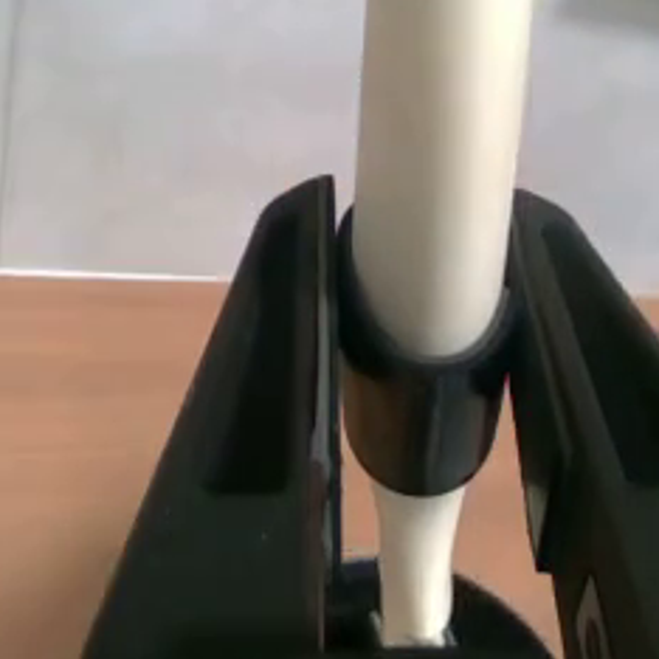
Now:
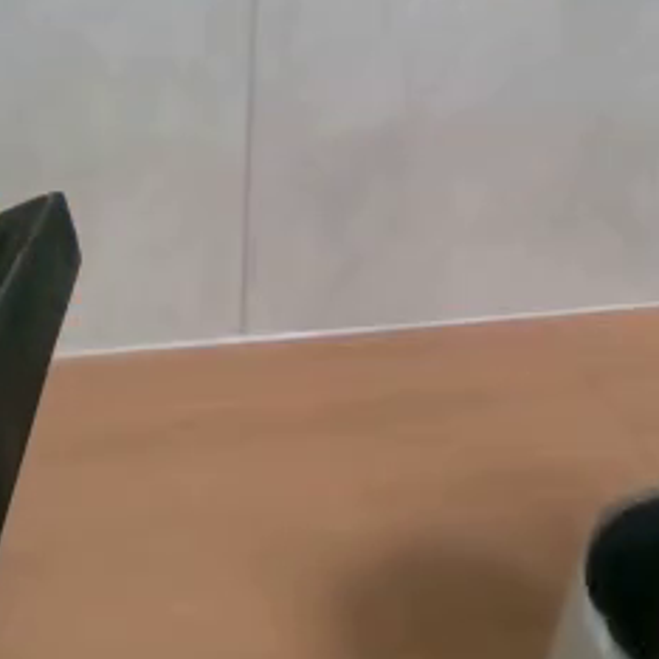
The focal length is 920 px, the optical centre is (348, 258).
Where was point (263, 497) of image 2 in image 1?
out of view
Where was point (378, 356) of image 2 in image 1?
[142, 309]
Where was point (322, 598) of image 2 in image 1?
out of view
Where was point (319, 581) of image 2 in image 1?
out of view
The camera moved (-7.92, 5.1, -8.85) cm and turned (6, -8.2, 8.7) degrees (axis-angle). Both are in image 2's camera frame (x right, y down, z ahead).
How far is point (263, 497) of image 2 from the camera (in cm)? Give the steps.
Same point in image 1: out of view, so can't triangulate
Estimated depth ≈ 70.4 cm
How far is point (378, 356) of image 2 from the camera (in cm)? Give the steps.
Same point in image 1: (142, 309)
Lens distortion: small
Without the rotation = (142, 309) rotated by (-6, 8.2, -8.7) degrees = (292, 425)
Parallax in x = 292 − 378 = -86 px
Pixels from centre = 292 − 348 = -56 px
Depth = (focal length × move right − pixels from centre × move ahead) ÷ parallax = (920 × (-7.92) − (-56) × (-8.85)) ÷ (-86) = (-7286.4 − 495.6) ÷ (-86) = -7782 ÷ (-86) = 90.5 cm
